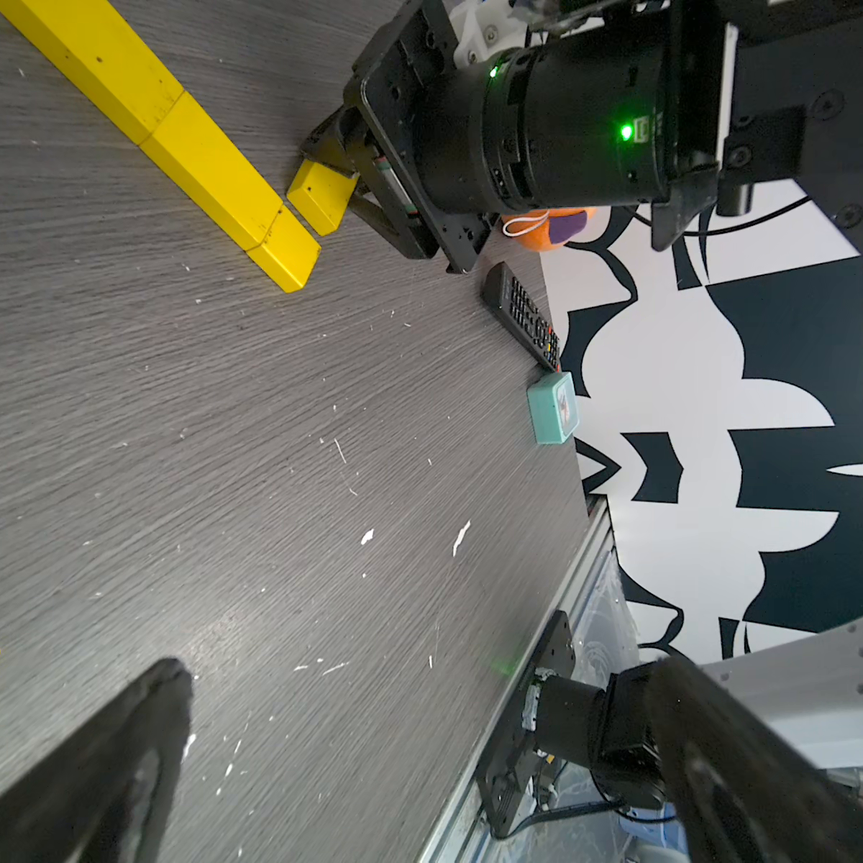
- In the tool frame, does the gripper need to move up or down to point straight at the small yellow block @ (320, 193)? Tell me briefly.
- It's up.
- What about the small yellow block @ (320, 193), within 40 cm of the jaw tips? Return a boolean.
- True
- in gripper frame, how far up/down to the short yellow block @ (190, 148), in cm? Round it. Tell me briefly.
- It's 9 cm up in the gripper's frame.
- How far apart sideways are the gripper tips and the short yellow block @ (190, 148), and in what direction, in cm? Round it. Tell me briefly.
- 10 cm to the left, more or less.
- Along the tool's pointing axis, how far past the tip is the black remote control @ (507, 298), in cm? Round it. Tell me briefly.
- 38 cm or so.
